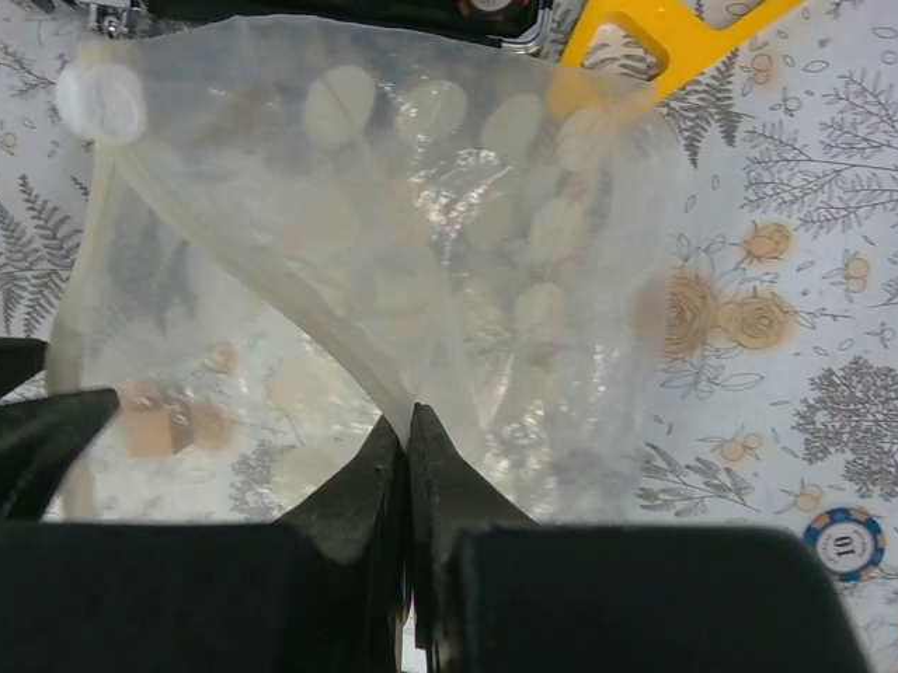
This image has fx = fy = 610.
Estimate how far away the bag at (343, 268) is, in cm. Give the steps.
True size: about 30.1 cm
Edges: (75, 268), (651, 268)
Size in pixels = 651 - 75 = 576 px
Depth = focal length * true size / size in pixels = 610 * 30.1 / 576 = 31.9 cm
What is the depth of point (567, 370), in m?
0.31
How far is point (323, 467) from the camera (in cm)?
33.3
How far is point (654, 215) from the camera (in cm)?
29.3
